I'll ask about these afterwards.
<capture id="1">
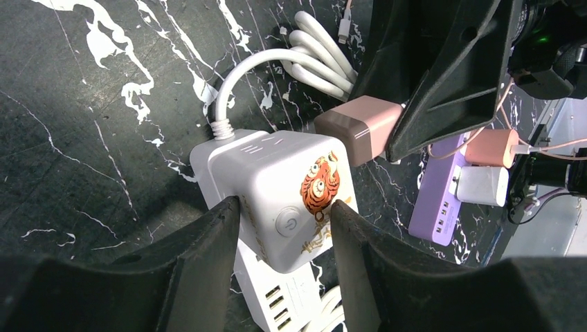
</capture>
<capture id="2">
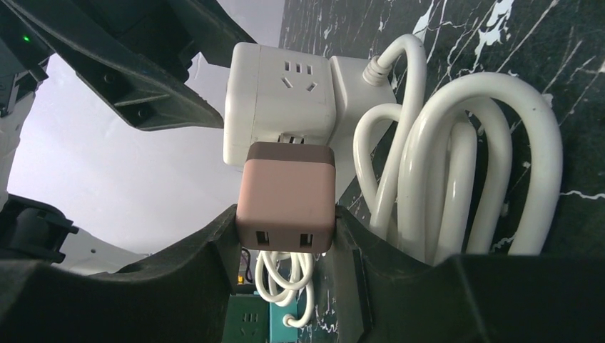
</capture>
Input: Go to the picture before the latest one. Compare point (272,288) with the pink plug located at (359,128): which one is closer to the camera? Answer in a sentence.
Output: Of point (272,288) and the pink plug located at (359,128), the lower depth value goes to the pink plug located at (359,128).
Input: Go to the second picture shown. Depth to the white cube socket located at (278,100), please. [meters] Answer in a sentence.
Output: As far as I can tell, the white cube socket located at (278,100) is 0.155 m from the camera.
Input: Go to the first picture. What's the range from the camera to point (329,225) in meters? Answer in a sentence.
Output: As far as I can tell, point (329,225) is 0.154 m from the camera.
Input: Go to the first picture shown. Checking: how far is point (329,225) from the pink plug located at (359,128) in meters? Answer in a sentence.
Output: Between point (329,225) and the pink plug located at (359,128), the distance is 0.058 m.
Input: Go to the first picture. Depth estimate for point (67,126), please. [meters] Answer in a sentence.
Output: Point (67,126) appears at a camera distance of 0.158 m.
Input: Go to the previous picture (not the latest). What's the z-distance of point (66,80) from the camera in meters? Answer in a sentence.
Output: From where the picture was taken, point (66,80) is about 0.155 m away.
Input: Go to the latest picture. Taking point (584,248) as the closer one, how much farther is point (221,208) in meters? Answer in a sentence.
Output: Point (221,208) sits deeper in the scene than point (584,248), by 0.750 m.
